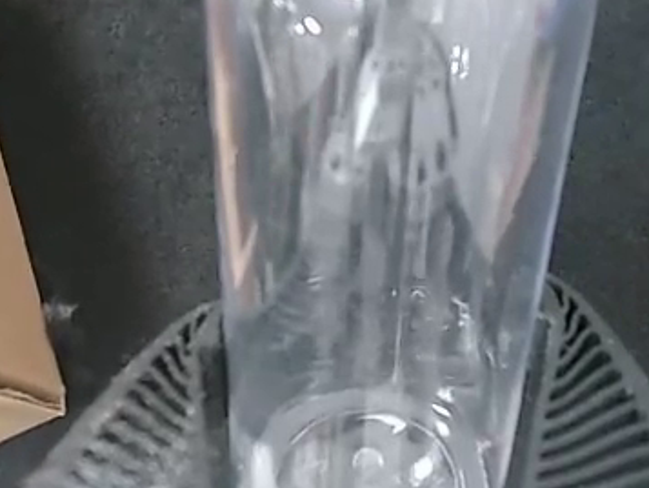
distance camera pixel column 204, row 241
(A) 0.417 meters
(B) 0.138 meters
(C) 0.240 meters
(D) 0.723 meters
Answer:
C
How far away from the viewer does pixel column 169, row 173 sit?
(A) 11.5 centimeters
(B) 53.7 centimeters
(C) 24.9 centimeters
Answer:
C
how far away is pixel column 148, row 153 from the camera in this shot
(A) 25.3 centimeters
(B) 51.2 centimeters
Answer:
A
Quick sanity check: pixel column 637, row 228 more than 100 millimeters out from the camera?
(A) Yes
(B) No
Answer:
A
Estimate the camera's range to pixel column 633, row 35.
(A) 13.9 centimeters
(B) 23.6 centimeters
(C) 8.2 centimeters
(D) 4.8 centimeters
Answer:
B
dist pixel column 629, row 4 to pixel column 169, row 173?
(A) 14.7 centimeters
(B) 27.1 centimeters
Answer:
A
